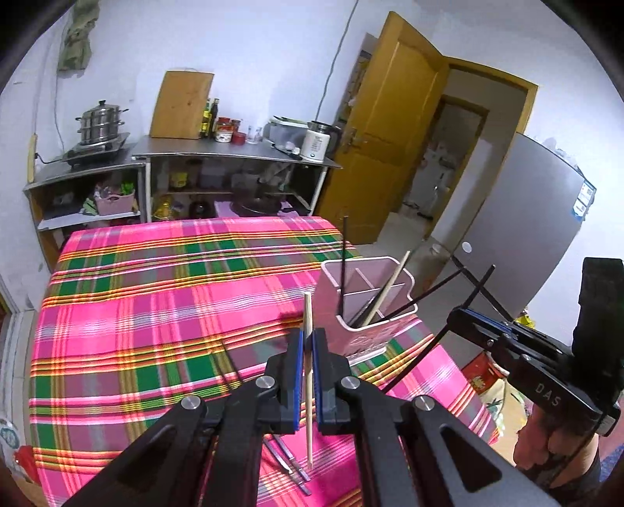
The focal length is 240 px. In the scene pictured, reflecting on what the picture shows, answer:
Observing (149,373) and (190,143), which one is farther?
(190,143)

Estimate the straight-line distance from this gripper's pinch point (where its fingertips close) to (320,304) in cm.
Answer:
19.7

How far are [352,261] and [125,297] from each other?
1.250 feet

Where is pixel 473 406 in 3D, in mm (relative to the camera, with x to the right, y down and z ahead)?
(331, 268, 342)

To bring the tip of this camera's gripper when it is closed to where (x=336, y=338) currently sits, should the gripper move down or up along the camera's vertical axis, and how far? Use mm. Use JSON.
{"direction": "down", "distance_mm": 50}

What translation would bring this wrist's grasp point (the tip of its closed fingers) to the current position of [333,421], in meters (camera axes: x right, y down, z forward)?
(0.008, 0.012, -0.066)

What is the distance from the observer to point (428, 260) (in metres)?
2.470

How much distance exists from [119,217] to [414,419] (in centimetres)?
133.5

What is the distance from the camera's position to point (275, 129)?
1329 millimetres

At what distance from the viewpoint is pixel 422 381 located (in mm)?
370

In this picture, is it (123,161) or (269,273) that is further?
(123,161)

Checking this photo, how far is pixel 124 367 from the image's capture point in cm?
23.8

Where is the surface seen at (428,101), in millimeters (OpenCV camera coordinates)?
(954, -1376, 1386)

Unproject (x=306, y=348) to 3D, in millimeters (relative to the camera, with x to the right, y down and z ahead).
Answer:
(-1, 37, 113)

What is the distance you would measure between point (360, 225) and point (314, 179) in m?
0.692

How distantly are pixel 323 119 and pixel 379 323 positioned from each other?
1761 mm

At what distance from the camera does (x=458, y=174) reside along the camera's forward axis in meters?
2.396

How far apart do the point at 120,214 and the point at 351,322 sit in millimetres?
1200

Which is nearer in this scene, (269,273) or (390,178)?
(269,273)

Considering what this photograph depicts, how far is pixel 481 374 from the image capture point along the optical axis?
1041 millimetres

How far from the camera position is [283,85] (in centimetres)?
124.6

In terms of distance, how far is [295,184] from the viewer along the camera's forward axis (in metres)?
1.698

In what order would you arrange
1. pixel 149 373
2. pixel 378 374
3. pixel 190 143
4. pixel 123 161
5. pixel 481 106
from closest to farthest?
1. pixel 149 373
2. pixel 378 374
3. pixel 123 161
4. pixel 190 143
5. pixel 481 106

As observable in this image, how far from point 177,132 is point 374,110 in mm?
1260

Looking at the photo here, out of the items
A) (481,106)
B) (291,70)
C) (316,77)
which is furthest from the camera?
(481,106)

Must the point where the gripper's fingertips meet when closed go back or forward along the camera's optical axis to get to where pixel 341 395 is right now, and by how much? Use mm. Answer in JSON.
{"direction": "back", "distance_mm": 56}

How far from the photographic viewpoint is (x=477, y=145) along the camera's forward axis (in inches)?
80.65
